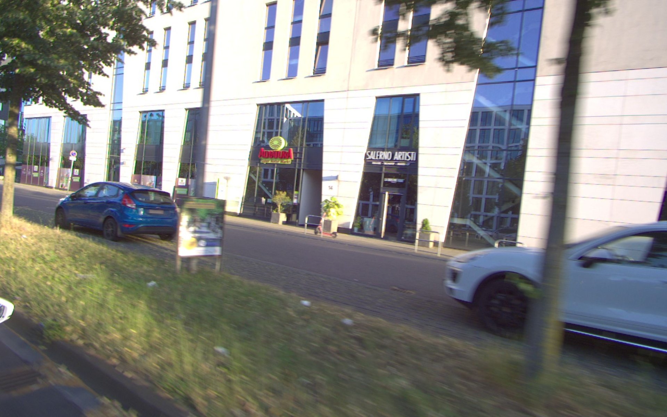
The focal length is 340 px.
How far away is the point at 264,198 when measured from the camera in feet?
81.7

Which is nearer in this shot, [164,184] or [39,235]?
[39,235]

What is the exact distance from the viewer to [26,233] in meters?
7.36

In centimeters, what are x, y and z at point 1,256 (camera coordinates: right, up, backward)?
(-504, -56, -519)

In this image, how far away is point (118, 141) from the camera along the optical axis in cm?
2955

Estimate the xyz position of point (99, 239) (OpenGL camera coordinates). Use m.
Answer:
(-5.49, -0.50, -7.97)

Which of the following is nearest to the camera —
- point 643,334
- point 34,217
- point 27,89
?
point 643,334

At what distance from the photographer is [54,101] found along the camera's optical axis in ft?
27.2

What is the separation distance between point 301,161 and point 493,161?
10.0 meters

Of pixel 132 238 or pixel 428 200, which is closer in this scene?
pixel 132 238

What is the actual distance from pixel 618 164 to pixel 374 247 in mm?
9406

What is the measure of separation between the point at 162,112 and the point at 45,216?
15.5m

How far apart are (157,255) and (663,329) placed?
7.85 meters

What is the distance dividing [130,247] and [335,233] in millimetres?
8781

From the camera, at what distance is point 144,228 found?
27.7 ft

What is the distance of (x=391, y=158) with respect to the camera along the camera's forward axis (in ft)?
55.5

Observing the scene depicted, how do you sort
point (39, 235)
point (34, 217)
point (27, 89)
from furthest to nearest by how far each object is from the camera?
1. point (34, 217)
2. point (27, 89)
3. point (39, 235)

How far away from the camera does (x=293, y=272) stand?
24.4 ft

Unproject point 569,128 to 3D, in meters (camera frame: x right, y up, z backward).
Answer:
(1.77, 0.65, -2.59)

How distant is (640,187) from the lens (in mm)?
12301

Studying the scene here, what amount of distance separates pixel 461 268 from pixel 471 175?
14612mm

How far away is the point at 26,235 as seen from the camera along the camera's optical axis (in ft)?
23.0

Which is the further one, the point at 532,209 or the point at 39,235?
the point at 532,209
